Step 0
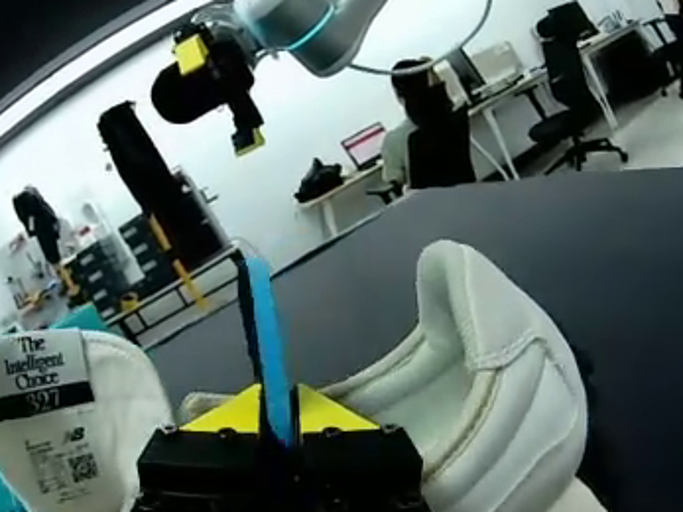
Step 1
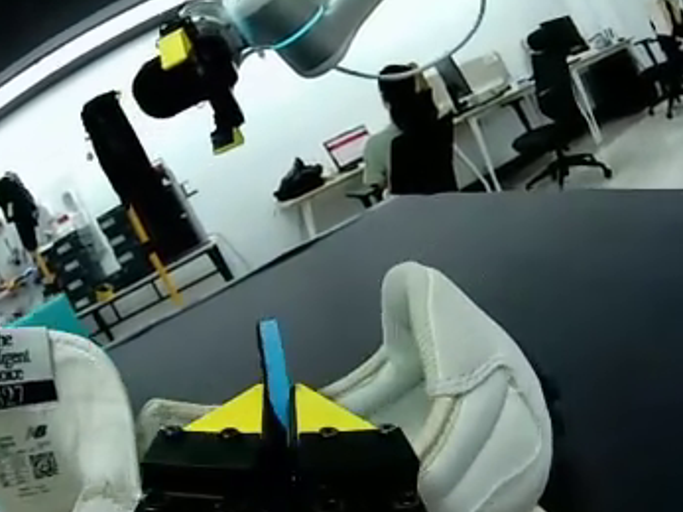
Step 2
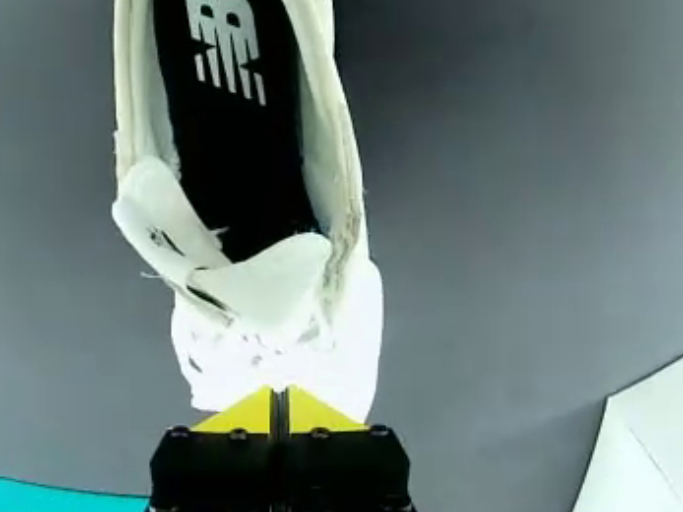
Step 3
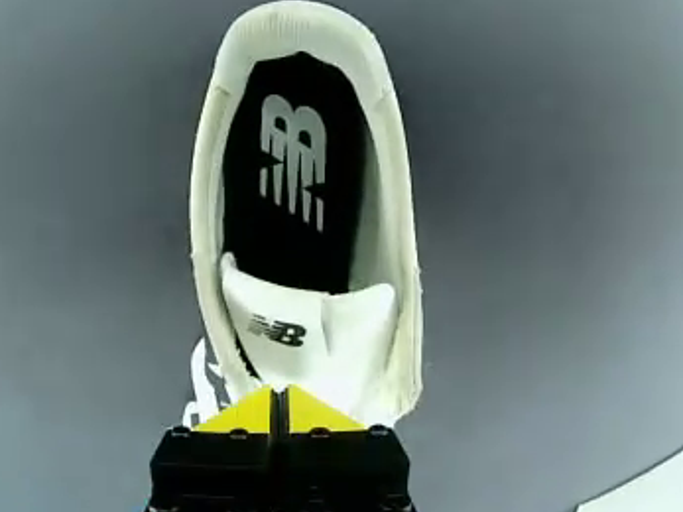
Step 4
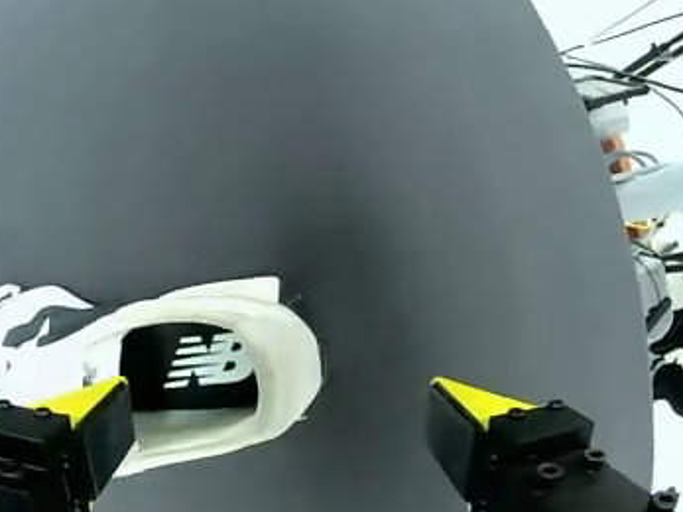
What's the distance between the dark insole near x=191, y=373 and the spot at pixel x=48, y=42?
Roughly 0.29 m.

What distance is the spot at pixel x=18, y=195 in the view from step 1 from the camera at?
Roughly 1.99 m.

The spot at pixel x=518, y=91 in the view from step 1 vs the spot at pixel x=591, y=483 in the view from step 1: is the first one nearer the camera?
No.

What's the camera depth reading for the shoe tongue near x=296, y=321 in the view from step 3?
Roughly 0.12 m.

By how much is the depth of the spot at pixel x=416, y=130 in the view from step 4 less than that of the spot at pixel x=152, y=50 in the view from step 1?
2.47 m.

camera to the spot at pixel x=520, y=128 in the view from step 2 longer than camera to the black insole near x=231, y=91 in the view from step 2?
Yes.

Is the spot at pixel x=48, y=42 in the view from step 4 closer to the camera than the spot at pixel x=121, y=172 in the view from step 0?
Yes.

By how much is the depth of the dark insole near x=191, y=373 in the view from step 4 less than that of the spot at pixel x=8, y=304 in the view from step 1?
2.38 m.

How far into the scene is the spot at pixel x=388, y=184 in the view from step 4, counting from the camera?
Roughly 0.29 m.

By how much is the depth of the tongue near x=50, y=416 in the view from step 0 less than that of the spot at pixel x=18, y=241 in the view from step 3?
0.10 m.

